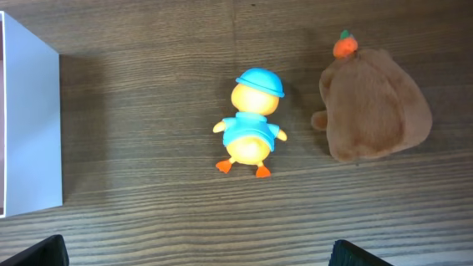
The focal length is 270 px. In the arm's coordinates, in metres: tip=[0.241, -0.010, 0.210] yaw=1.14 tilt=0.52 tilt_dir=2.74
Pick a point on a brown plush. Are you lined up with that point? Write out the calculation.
Brown plush: pixel (375, 120)
Going straight down, the gripper lands at: (206, 197)
Error right in the picture ≈ 0.152 m
Error up in the picture ≈ 0.076 m
Picture right, in the arm's axes = (cos(yaw), sin(yaw)) = (cos(1.14), sin(1.14)) = (0.418, 0.909)
Picture up, in the arm's axes = (-sin(yaw), cos(yaw)) = (-0.909, 0.418)
Move = error right × picture right + error up × picture up = 0.152 × (0.418, 0.909) + 0.076 × (-0.909, 0.418) = (-0.006, 0.170) m
Target = tip + move = (0.241, -0.010) + (-0.006, 0.170) = (0.235, 0.160) m
Distance to move = √((-0.006)² + 0.170²) = 0.170 m
Lined up (within 0.02 m)? 0.170 ≥ 0.02, so no
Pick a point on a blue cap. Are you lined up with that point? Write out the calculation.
Blue cap: pixel (258, 78)
Going straight down, the gripper lands at: (206, 197)
Error right in the picture ≈ 0.052 m
Error up in the picture ≈ 0.125 m
Picture right, in the arm's axes = (cos(yaw), sin(yaw)) = (cos(1.14), sin(1.14)) = (0.418, 0.909)
Picture up, in the arm's axes = (-sin(yaw), cos(yaw)) = (-0.909, 0.418)
Move = error right × picture right + error up × picture up = 0.052 × (0.418, 0.909) + 0.125 × (-0.909, 0.418) = (-0.092, 0.100) m
Target = tip + move = (0.241, -0.010) + (-0.092, 0.100) = (0.149, 0.090) m
Distance to move = √((-0.092)² + 0.100²) = 0.136 m
Lined up (within 0.02 m)? 0.136 ≥ 0.02, so no
